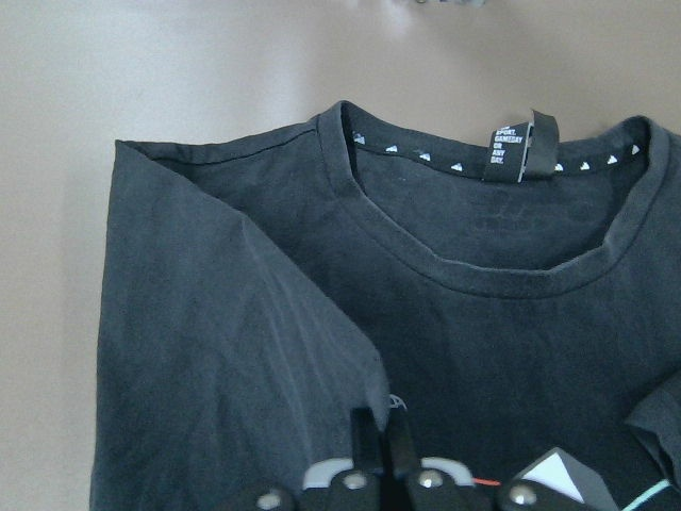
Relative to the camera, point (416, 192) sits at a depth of 30 cm.
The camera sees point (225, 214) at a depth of 25 cm.
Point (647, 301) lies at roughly 27 cm from the camera.
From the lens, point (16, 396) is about 25 cm away.
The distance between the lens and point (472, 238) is 29 cm.
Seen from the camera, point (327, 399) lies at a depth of 17 cm.
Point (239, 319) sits 24 cm from the camera.
